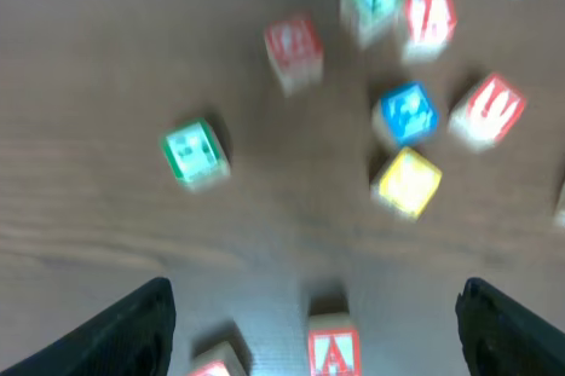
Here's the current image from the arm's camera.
1. If I tell you to grab whichever is farther left in the image, which do you take, the yellow-topped cube at pixel <405, 184> or the green cube at pixel <194, 152>?
The green cube.
2. Reading the image from left to right, which do you come to first, the yellow-topped cube at pixel <405, 184> or the green cube at pixel <194, 152>?
The green cube.
